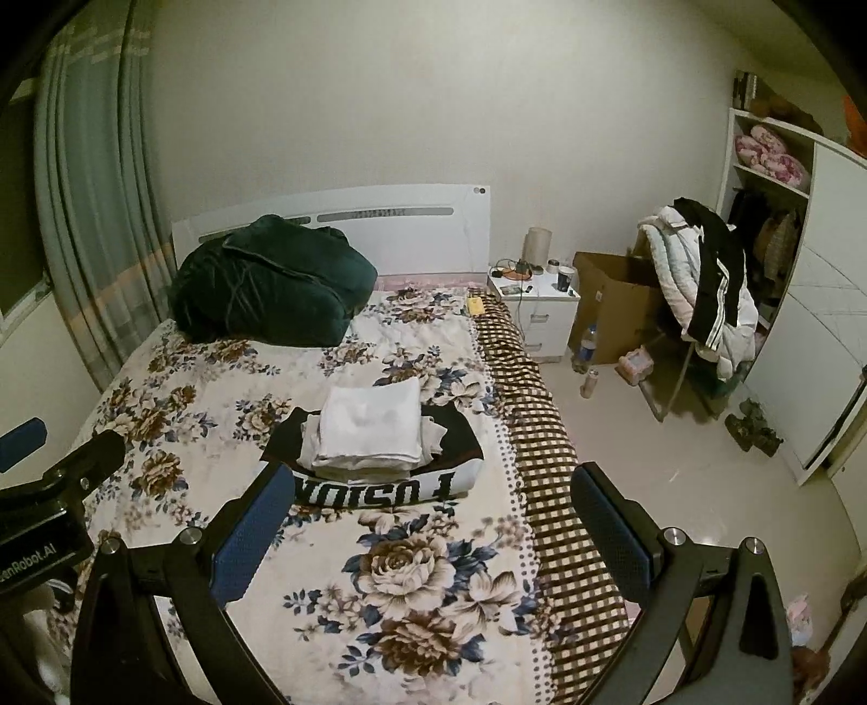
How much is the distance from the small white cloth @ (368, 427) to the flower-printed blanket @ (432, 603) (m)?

0.390 meters

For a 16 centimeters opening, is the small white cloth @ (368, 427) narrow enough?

nope

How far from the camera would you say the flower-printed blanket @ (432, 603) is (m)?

0.516 meters

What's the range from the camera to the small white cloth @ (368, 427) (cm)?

69.8 centimeters

